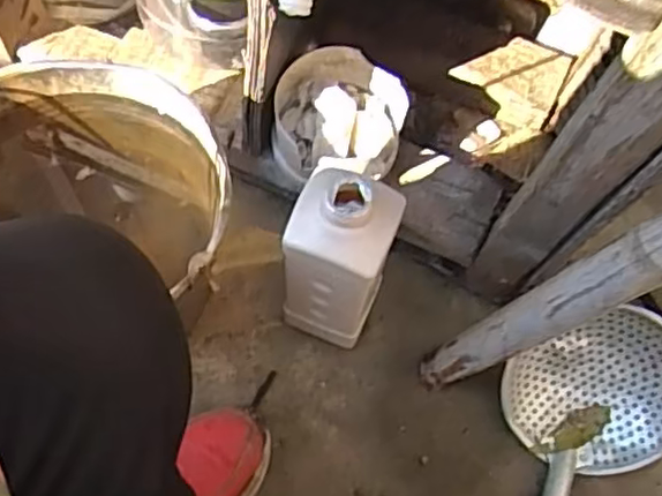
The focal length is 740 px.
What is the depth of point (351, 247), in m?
0.600
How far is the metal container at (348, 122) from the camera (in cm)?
69.6
